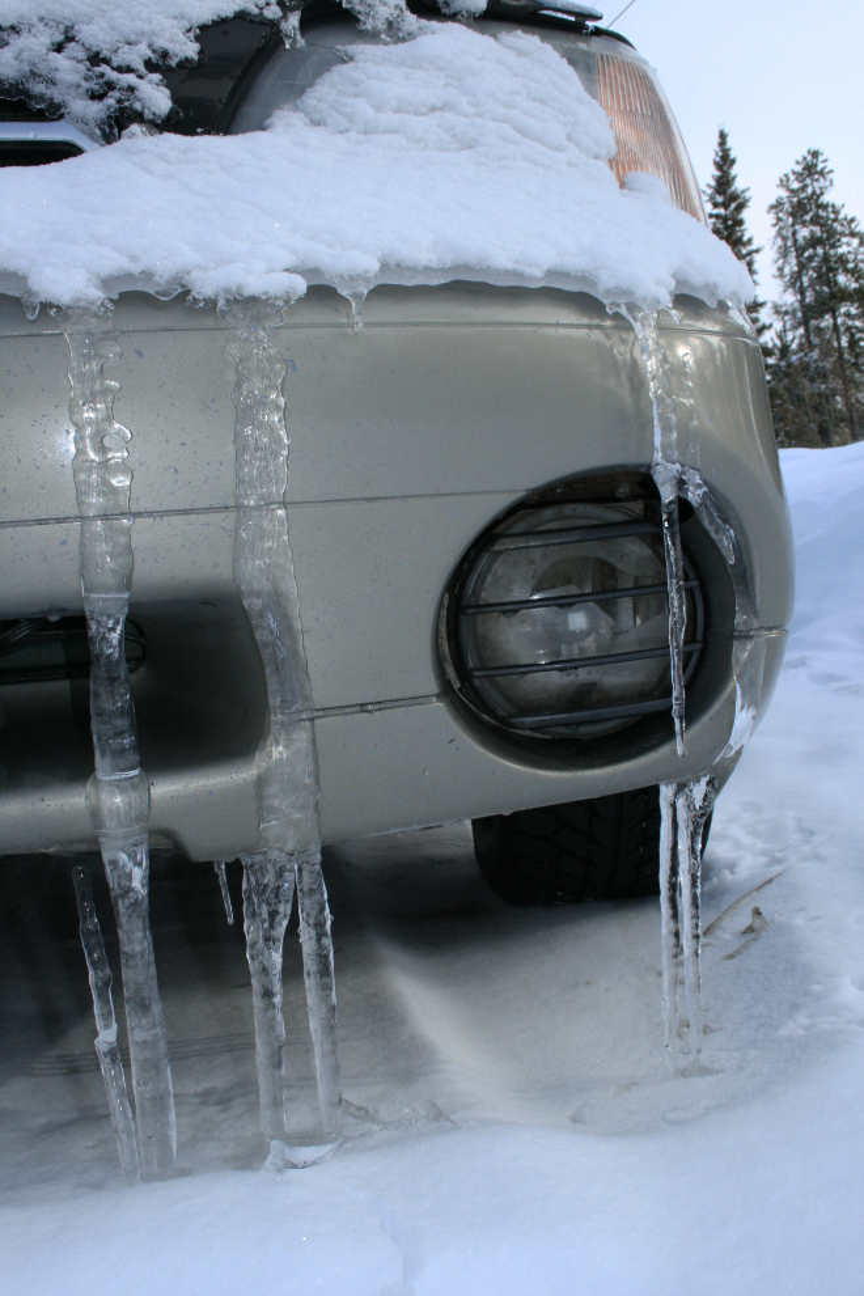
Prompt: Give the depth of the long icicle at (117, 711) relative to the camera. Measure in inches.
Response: Roughly 31.7 in.

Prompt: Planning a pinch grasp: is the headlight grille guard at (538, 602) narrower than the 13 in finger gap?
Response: Yes.

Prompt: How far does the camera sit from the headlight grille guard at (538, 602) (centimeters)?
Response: Roughly 84.9 cm.

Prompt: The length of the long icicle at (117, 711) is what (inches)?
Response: Roughly 22.3 in.

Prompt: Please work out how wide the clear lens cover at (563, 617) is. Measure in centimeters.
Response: Roughly 17.5 cm.

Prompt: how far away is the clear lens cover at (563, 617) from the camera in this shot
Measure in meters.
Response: Roughly 0.862 m.

